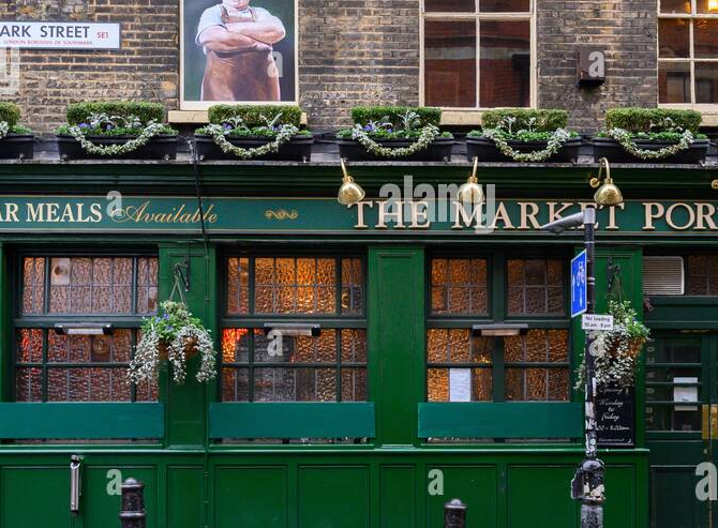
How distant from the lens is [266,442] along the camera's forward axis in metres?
11.4

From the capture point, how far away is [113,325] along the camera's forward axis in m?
11.6

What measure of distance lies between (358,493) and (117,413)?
2.70 meters

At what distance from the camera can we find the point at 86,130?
11.3 metres

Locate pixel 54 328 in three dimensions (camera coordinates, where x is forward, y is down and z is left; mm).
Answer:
(11740, 699, 3306)

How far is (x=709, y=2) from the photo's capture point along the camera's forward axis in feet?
38.5

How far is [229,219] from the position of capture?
1140 centimetres

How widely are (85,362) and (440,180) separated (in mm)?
4350

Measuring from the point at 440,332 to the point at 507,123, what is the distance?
240 centimetres

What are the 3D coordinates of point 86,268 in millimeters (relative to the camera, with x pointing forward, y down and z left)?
(11780, 46, 2975)

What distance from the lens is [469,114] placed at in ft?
38.0

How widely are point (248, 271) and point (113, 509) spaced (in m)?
2.87

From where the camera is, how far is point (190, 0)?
11788 millimetres

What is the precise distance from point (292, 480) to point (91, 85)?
481 centimetres

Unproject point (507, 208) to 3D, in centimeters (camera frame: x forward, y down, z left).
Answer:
(1134, -61, -162)

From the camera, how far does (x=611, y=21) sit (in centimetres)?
1155

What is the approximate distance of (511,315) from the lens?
1161 cm

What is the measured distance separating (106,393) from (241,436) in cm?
158
